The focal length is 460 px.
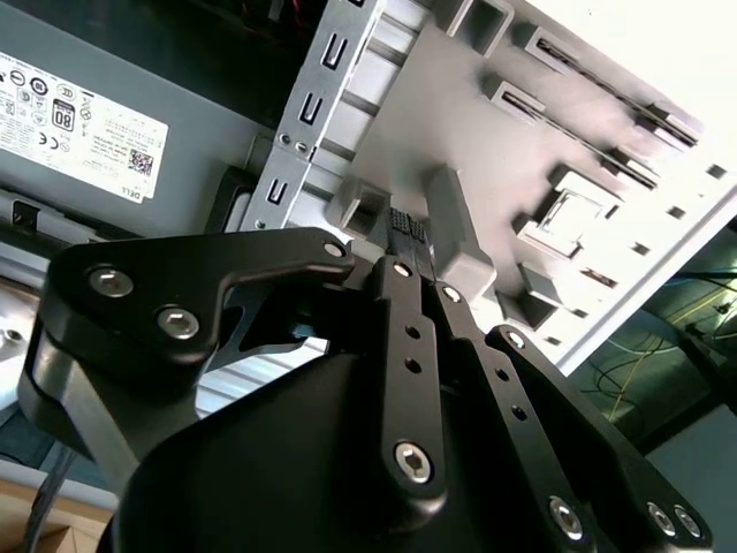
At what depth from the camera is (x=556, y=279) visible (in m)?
0.409

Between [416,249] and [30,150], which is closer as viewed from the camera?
[416,249]

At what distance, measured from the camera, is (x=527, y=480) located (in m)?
0.069

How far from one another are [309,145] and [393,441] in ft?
0.456

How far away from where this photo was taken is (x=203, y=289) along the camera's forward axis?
8.2cm

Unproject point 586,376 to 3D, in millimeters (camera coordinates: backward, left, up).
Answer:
(-1605, -777, -362)

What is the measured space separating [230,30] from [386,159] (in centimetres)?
13.9

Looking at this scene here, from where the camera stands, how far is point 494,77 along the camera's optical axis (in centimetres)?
31.7

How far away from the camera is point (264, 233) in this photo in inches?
4.24

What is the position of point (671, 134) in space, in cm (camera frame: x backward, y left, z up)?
(-31.1, -21.0, 9.7)

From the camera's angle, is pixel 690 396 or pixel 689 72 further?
pixel 690 396

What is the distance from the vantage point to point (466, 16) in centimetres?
29.5

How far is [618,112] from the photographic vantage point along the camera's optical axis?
12.92 inches

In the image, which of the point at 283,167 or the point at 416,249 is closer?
the point at 416,249

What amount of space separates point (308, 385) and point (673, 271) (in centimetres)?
43.3

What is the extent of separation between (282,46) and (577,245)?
0.906 feet

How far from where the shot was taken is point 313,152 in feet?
0.598
